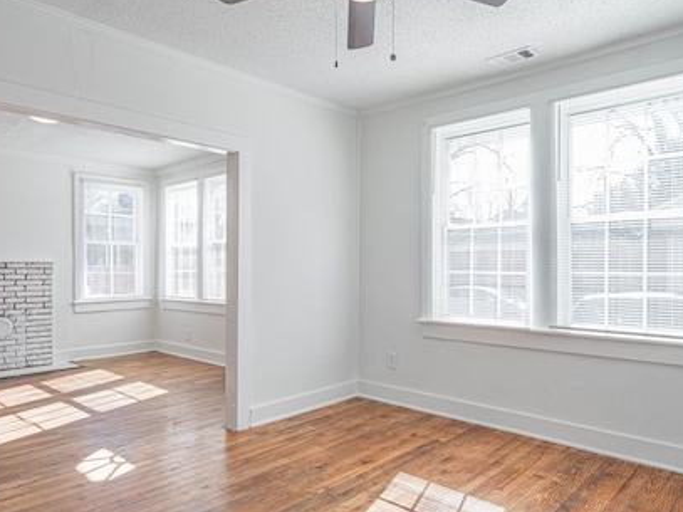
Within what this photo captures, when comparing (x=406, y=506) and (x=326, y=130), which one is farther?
(x=326, y=130)

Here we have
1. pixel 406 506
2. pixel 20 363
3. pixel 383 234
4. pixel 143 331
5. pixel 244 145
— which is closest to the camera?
pixel 406 506

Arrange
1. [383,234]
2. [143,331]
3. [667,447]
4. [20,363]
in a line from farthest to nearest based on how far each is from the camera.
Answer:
1. [143,331]
2. [20,363]
3. [383,234]
4. [667,447]

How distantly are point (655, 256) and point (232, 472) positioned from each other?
9.62 feet

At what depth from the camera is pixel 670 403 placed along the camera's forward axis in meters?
3.19

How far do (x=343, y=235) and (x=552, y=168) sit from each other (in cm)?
187

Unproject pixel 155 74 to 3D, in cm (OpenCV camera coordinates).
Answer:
(-122, -118, 338)

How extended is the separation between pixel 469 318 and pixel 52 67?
3.34m

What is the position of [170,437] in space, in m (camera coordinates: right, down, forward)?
(-1.24, 1.31, 3.68)

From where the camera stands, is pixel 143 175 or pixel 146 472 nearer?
pixel 146 472

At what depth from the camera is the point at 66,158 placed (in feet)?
21.0

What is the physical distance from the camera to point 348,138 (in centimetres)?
482

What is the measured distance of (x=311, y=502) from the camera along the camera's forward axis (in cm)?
269

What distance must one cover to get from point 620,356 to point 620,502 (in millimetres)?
972

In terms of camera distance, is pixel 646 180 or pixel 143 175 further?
pixel 143 175

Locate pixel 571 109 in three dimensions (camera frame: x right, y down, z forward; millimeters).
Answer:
(1601, -1017, 3676)

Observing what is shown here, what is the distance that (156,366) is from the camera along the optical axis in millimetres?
6160

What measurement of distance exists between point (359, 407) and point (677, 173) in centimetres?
291

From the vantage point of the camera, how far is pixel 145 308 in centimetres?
721

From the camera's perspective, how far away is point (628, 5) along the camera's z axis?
9.65 feet

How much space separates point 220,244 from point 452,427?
3.70m

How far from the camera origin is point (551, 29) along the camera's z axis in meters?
3.22

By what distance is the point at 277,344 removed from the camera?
418cm
